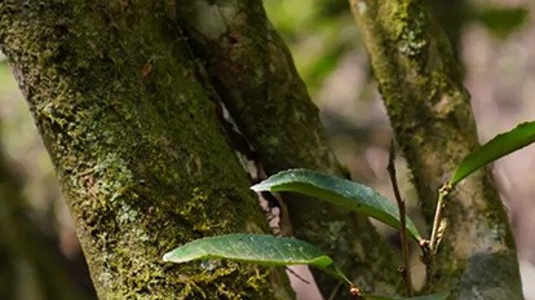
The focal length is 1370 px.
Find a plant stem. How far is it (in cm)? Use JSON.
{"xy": [401, 223], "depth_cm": 54.9}
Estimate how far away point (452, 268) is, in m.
0.703
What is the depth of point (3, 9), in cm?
61.1
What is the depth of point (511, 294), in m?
0.684
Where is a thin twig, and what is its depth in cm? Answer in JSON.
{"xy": [406, 276], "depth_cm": 55.3}
